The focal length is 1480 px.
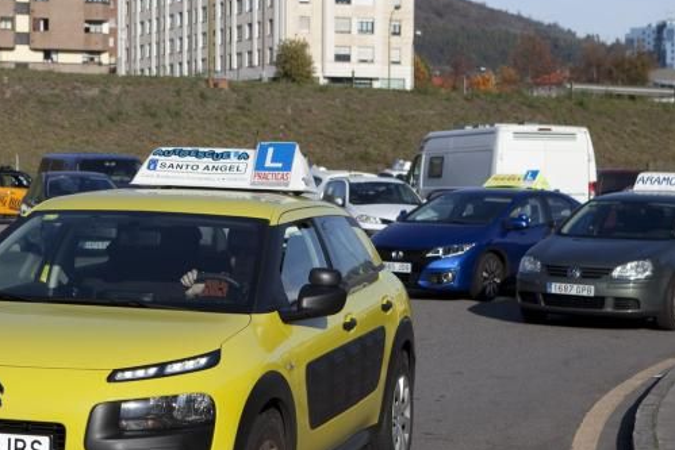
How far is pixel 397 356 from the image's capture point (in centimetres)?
850

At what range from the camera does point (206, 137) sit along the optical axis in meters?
66.2

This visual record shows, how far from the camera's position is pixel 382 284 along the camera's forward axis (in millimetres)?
8543

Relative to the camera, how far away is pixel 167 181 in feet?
31.0

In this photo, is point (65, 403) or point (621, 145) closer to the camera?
point (65, 403)

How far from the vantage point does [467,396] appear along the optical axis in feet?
38.3

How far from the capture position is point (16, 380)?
18.5ft

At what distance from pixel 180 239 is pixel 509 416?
14.5 ft

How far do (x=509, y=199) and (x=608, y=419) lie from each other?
1050 cm

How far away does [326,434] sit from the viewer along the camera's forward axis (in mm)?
7124

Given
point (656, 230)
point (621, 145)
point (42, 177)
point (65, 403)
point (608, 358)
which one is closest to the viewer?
point (65, 403)

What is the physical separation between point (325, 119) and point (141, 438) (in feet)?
219

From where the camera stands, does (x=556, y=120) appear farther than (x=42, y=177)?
Yes

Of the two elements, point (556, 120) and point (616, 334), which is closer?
point (616, 334)

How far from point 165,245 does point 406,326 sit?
7.00 feet

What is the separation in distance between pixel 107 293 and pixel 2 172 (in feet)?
122

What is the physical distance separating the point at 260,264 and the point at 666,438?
3.58 metres

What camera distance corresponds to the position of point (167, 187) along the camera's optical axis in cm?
925

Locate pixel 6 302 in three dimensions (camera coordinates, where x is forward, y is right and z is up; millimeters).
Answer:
(6747, -1524, -355)

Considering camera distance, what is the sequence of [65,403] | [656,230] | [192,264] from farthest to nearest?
[656,230]
[192,264]
[65,403]

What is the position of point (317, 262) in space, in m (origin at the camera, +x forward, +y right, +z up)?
(7.61, -0.10, -0.19)

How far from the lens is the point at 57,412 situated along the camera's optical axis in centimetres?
558

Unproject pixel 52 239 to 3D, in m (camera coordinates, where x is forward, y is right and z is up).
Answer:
(7.19, -1.40, -0.07)
